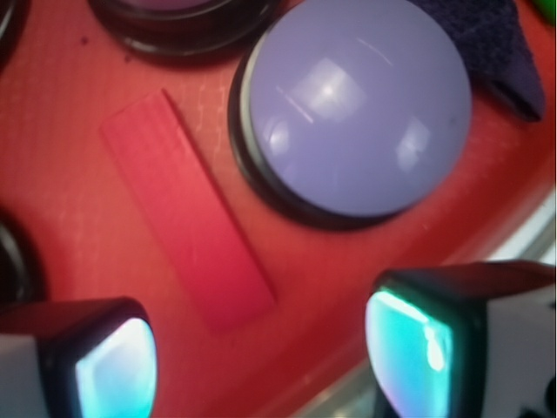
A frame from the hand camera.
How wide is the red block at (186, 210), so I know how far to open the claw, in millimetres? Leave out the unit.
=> 29
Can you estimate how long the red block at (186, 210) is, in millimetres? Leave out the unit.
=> 91
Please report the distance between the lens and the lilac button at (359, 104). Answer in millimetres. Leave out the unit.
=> 83
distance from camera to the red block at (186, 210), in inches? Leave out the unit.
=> 4.2
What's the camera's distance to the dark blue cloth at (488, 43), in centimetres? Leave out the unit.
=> 9.9
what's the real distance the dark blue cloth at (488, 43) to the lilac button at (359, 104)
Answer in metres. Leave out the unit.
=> 0.068
